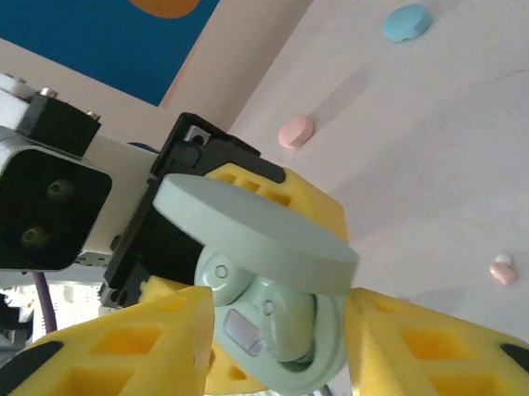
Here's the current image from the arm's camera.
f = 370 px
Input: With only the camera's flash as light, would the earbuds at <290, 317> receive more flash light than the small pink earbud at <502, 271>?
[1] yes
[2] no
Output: 1
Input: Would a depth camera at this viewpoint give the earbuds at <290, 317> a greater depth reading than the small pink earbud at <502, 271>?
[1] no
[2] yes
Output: 1
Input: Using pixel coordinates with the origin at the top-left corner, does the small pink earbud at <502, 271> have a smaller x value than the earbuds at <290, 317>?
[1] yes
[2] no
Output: 2
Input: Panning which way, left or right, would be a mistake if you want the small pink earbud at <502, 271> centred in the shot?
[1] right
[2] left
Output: 2
